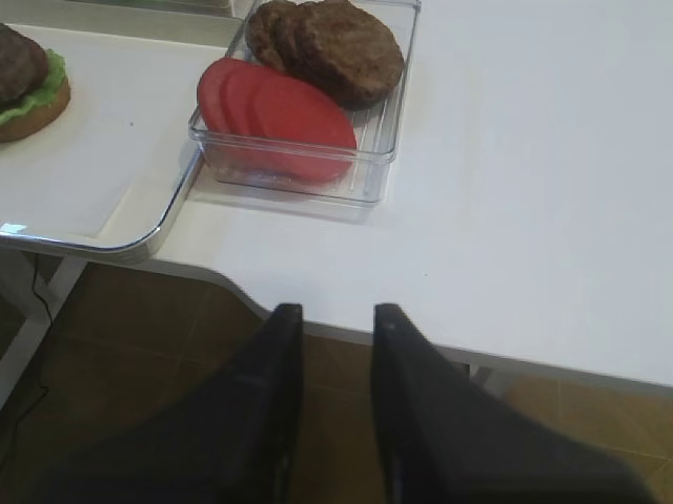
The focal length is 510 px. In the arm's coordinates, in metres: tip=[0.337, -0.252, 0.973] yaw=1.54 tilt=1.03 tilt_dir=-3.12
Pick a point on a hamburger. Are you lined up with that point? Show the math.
Hamburger: pixel (27, 80)
Spot straight below the gripper: (363, 484)
Error right in the picture: about -0.233 m
Error up in the picture: about 0.262 m
Picture right, in the arm's axes = (cos(yaw), sin(yaw)) = (cos(1.54), sin(1.54)) = (0.031, 1.000)
Picture up, in the arm's axes = (-sin(yaw), cos(yaw)) = (-1.000, 0.031)
Move = error right * picture right + error up * picture up = -0.233 * (0.031, 1.000) + 0.262 * (-1.000, 0.031) = (-0.269, -0.225) m
Target = tip + move = (0.337, -0.252) + (-0.269, -0.225) = (0.068, -0.477) m
Length of the move = sqrt((-0.269)^2 + (-0.225)^2) = 0.351 m
Lined up (within 0.02 m)? 0.351 >= 0.02, so no
